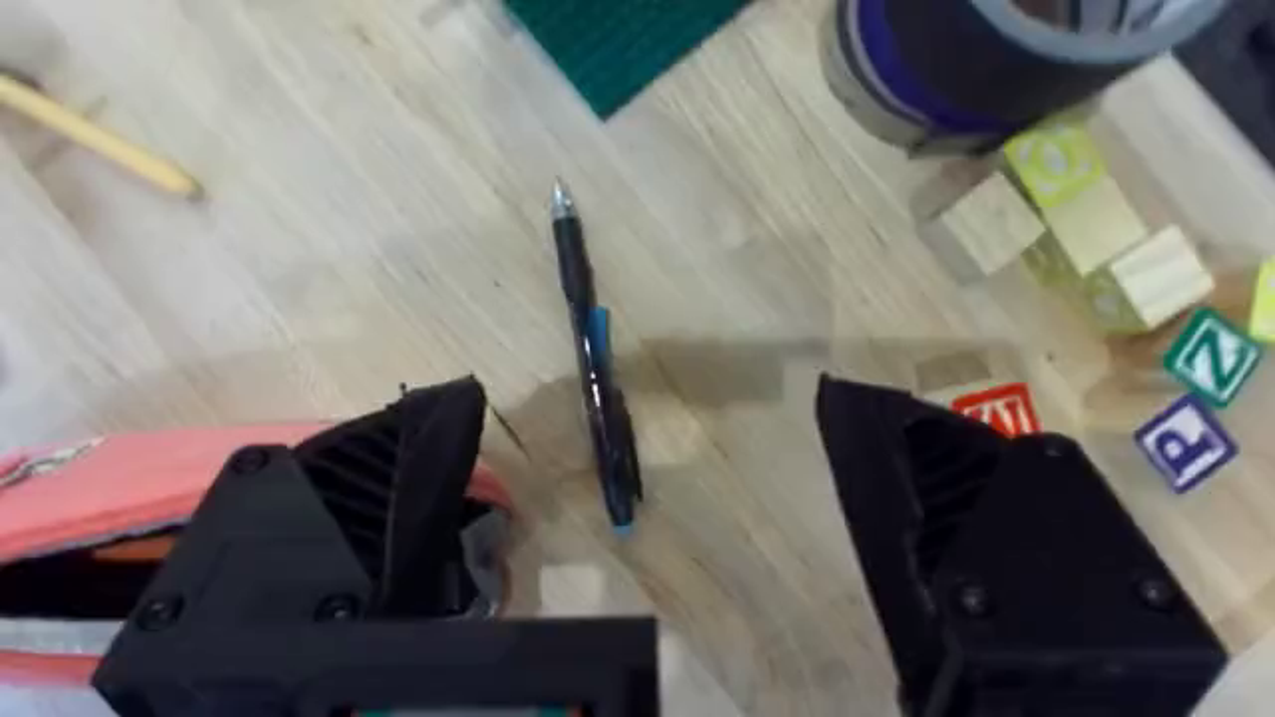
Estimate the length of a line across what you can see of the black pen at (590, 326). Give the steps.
Physical size ≈ 14.7 cm
Opposite edges: (561, 179), (631, 529)
Size in the image = √((631 - 561)² + (529 - 179)²) = 357 px
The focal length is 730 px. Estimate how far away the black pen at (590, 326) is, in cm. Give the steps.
Depth = focal length · physical size / size in the image = 730 · 14.7 / 357 = 30.1 cm
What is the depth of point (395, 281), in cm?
30.6
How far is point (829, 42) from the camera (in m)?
0.293
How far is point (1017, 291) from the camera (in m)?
0.304
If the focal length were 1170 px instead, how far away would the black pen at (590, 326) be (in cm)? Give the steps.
Depth = focal length · physical size / size in the image = 1170 · 14.7 / 357 = 48.2 cm
